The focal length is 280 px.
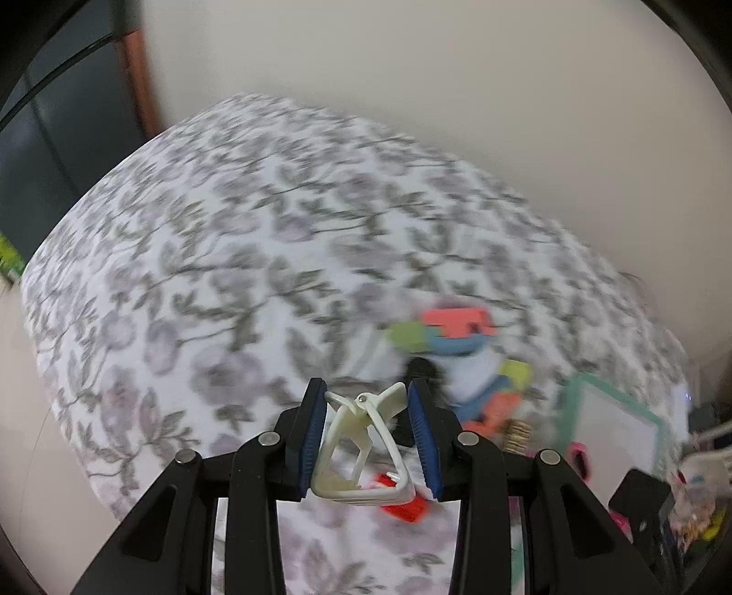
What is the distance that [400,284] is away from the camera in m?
0.286

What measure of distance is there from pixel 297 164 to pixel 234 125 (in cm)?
23.0

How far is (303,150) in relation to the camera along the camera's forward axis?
386mm

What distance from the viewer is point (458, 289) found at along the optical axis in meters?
0.295

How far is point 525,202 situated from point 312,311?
38.6 cm

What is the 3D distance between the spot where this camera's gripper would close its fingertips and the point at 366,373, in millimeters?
115

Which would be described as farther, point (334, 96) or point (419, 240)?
point (334, 96)

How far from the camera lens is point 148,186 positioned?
13.11 inches

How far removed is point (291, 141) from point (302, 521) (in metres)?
0.511

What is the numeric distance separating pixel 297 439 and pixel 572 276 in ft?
1.378

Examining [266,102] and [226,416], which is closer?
[226,416]

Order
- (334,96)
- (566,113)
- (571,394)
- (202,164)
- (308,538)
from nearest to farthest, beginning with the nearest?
(308,538)
(571,394)
(566,113)
(202,164)
(334,96)

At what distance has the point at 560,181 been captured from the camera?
1.157ft

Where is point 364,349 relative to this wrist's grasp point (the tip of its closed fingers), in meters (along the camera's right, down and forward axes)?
(0.000, -0.003, 0.124)

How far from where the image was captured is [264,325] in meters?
0.253

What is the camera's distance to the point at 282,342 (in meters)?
0.248

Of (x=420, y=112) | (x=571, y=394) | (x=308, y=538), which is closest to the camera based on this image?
(x=308, y=538)

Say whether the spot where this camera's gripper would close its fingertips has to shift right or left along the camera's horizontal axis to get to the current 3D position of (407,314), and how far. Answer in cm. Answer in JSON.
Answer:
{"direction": "right", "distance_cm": 4.2}

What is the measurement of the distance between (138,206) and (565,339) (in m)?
0.638

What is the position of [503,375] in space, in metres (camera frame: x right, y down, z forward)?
(0.126, 0.056, 0.230)

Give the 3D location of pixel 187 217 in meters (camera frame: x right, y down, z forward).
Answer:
(-0.237, -0.129, 0.305)

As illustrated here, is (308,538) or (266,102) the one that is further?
(266,102)

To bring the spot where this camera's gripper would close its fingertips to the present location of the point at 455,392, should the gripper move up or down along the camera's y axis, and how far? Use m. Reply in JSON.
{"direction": "down", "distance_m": 0.031}

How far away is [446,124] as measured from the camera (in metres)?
0.402

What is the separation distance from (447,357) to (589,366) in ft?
0.686

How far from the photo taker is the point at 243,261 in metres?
0.280

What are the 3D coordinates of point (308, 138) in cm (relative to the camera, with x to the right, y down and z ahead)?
(-9.6, -29.8, 40.3)
